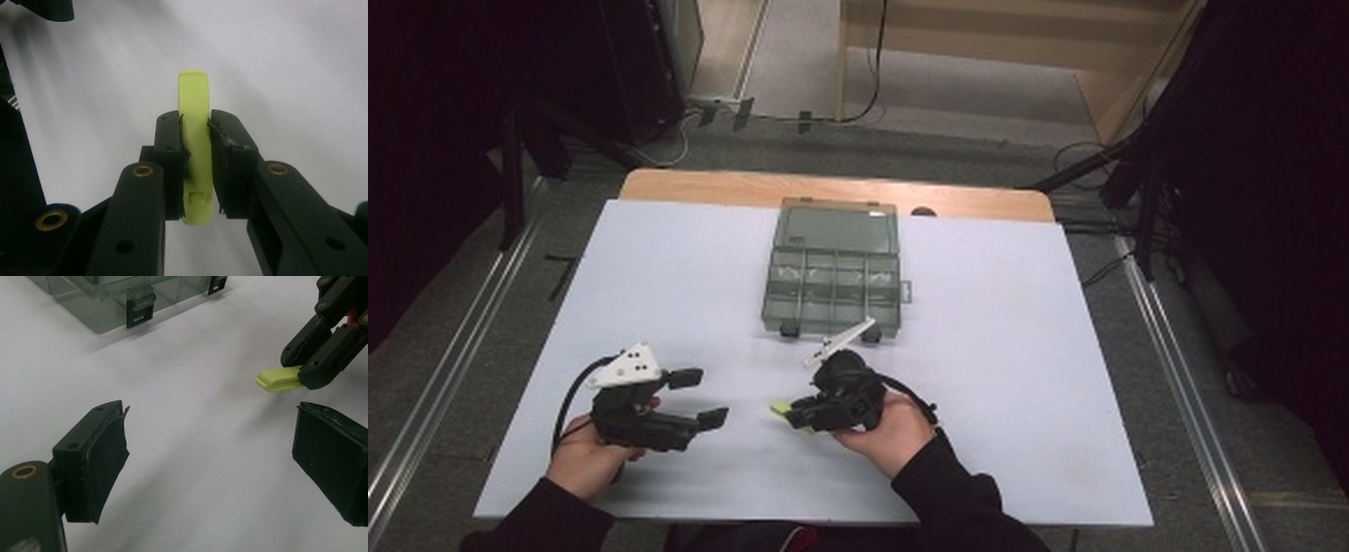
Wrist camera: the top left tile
[INFO] depth reading for the yellow-green clip at pixel column 195, row 142: 3.7 inches
[INFO] measured depth of pixel column 204, row 231: 5.1 inches
[INFO] depth at pixel column 226, row 245: 4.9 inches
[INFO] range to pixel column 62, row 111: 7.2 inches
[INFO] larger camera distance pixel column 154, row 90 or pixel column 325, row 36: pixel column 154, row 90
[INFO] pixel column 233, row 33 depth estimate: 6.1 inches
[INFO] depth to pixel column 365, row 45: 5.1 inches
